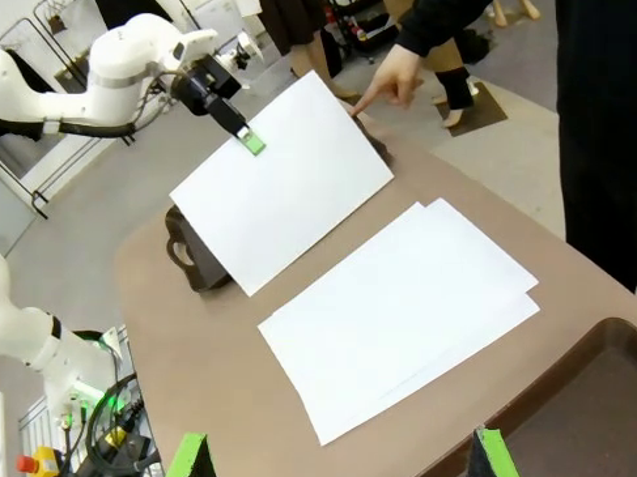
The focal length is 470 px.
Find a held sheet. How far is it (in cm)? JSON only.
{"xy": [285, 187], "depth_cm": 69.8}
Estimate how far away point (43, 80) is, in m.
3.297
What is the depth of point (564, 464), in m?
0.404
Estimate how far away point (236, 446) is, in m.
0.575
